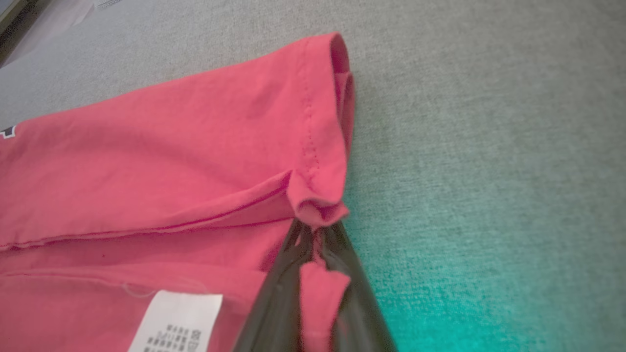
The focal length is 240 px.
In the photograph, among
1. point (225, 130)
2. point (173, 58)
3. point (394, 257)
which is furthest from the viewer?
point (173, 58)

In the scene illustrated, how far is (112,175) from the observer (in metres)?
0.129

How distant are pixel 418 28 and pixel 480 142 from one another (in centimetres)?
7.0

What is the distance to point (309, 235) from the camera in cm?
8.6

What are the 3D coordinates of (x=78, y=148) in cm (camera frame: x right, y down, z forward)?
(-14.2, -2.9, 14.0)

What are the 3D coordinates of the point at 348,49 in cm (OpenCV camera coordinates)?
(1.8, -7.7, 12.6)

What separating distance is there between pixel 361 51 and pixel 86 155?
168 mm

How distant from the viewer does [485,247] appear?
0.278ft

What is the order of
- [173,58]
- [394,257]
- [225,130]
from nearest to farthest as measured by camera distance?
[394,257] < [225,130] < [173,58]

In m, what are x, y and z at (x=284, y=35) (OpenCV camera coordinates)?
(-0.017, -0.094, 0.140)

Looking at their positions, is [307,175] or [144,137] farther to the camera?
[144,137]

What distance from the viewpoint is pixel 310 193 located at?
0.083m

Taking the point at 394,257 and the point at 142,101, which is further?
the point at 142,101

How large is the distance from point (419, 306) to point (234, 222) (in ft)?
0.257

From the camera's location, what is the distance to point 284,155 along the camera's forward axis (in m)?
0.102

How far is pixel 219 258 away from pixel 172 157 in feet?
0.192

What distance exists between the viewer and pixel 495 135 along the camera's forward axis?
9.5cm

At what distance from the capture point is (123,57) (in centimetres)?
17.8

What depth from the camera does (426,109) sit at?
0.344 ft

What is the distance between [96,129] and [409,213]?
0.576 feet

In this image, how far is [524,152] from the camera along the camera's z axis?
0.298 ft

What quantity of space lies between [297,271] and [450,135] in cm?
8.3

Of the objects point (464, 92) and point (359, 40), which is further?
point (359, 40)
